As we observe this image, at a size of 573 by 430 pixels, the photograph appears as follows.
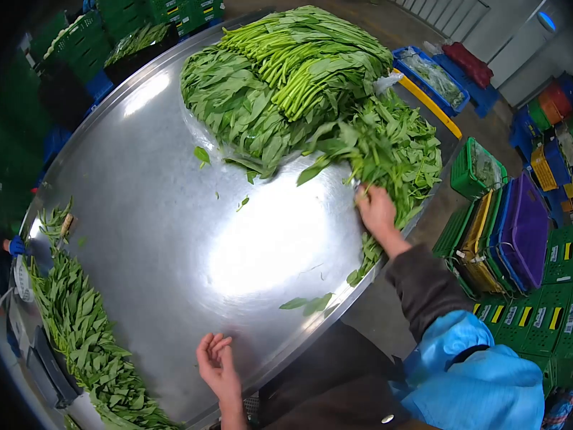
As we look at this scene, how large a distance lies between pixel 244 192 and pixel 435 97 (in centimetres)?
144.1

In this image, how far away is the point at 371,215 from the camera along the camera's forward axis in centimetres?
46.0

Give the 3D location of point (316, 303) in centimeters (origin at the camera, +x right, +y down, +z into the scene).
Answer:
(6.6, 20.5, 47.8)

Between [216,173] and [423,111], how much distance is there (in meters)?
0.82

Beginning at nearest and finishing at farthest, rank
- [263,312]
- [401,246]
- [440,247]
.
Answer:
1. [401,246]
2. [263,312]
3. [440,247]

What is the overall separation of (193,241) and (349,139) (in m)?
0.45

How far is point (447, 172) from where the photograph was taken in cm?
171.8

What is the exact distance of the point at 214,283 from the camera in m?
0.47

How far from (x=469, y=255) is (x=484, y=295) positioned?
0.43 meters

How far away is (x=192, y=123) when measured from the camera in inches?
20.63

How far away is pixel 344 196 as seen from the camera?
53.6 cm

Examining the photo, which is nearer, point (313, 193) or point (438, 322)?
point (438, 322)

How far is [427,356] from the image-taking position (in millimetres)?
203

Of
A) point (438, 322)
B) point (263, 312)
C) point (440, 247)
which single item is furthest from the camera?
point (440, 247)

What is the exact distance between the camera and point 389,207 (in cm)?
46.5

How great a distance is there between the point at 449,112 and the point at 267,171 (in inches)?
57.25

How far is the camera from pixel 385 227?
44.0 cm

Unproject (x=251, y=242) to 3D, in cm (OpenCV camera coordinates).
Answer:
(-8.1, 6.2, 49.8)

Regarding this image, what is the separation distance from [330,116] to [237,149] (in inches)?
10.27

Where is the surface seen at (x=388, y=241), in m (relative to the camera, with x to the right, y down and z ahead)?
(0.212, 0.056, 0.427)

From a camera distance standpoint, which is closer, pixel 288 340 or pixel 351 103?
pixel 288 340

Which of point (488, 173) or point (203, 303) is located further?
point (488, 173)

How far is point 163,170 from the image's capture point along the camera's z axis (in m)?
0.53
